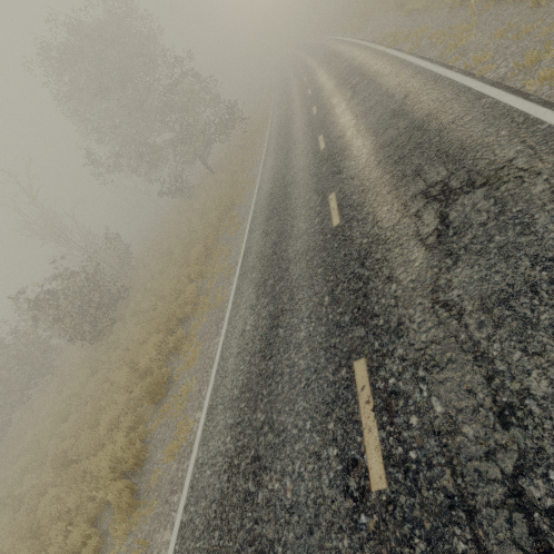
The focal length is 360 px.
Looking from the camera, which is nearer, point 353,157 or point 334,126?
point 353,157

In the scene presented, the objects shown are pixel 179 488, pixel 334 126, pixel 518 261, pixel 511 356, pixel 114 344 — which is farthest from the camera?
pixel 114 344

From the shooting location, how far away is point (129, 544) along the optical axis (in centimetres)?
652

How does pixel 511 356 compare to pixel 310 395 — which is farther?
pixel 310 395

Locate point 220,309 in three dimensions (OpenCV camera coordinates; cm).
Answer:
(-160, 88, 1006)

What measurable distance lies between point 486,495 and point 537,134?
4.71 meters

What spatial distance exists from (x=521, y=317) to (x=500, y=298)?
321mm

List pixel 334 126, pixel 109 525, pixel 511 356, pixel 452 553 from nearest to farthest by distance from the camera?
1. pixel 452 553
2. pixel 511 356
3. pixel 109 525
4. pixel 334 126

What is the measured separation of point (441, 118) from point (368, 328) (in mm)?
4988

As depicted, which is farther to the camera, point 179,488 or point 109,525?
point 109,525

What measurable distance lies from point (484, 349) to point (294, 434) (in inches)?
100

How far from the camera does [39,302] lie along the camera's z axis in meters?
17.2

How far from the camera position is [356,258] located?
622cm

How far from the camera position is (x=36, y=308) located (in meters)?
17.0

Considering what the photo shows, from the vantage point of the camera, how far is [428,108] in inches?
309

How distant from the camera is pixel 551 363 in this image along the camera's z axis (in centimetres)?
323

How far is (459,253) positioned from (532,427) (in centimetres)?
223

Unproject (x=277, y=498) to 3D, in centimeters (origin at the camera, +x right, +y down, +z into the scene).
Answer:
(-1, 259, 444)

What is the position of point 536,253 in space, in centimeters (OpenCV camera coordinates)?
(277, -28, 394)

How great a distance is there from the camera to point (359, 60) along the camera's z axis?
51.9 ft

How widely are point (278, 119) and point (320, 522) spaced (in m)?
22.3

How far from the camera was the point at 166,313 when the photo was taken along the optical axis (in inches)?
516

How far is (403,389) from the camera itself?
4071 mm
